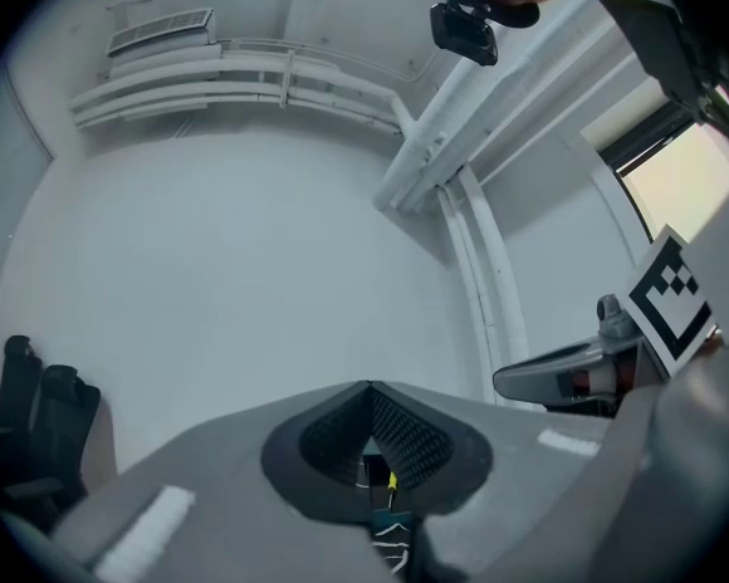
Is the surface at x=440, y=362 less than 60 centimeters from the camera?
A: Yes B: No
B: No

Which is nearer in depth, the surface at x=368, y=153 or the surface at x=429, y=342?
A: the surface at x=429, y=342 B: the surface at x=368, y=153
A: the surface at x=429, y=342

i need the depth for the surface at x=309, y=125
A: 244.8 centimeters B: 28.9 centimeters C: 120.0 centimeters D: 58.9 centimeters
C: 120.0 centimeters

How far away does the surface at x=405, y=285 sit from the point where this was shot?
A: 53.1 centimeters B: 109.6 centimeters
B: 109.6 centimeters

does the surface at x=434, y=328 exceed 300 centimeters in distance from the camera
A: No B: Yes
A: No

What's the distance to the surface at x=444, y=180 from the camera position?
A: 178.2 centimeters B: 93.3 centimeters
B: 93.3 centimeters

